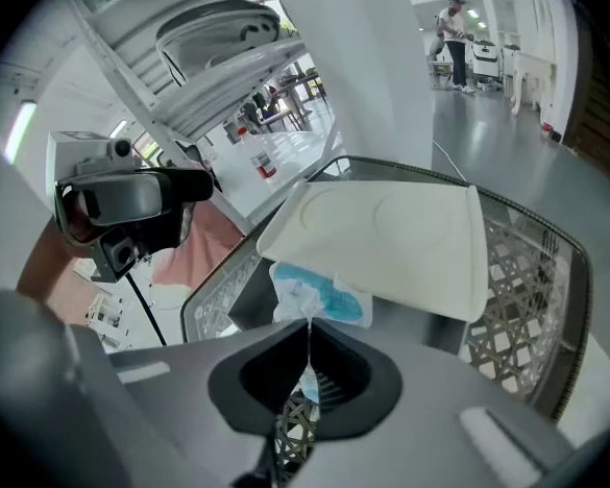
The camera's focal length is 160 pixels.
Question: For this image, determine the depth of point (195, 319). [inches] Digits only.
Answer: 12.7

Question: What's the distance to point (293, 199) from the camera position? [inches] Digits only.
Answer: 9.5

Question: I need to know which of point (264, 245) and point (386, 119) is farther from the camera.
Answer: point (386, 119)

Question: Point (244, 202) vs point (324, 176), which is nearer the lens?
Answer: point (324, 176)

